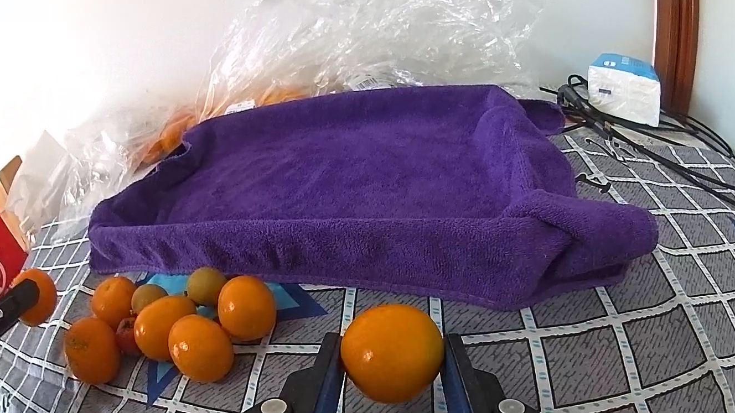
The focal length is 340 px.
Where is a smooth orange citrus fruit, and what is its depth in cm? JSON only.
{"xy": [392, 352], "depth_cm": 9.6}
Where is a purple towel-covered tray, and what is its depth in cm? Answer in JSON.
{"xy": [364, 178], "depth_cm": 24.1}
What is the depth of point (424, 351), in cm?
9.7
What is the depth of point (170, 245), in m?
0.185
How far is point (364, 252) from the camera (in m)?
0.160
